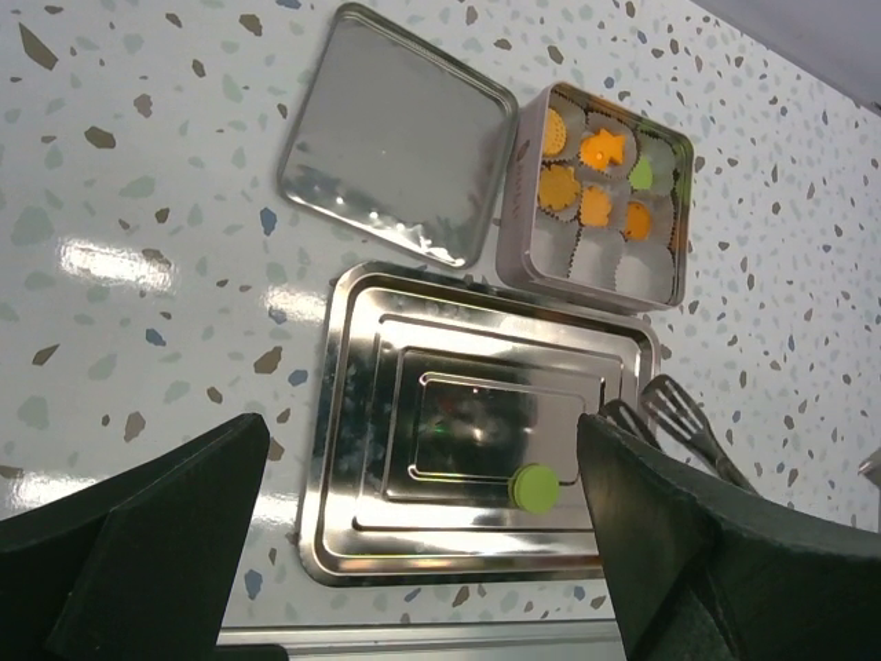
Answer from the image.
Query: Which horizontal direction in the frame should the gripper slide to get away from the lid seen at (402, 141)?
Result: Right
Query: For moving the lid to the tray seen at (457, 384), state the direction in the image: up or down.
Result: Down
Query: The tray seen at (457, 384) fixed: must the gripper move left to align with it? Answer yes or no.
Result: No
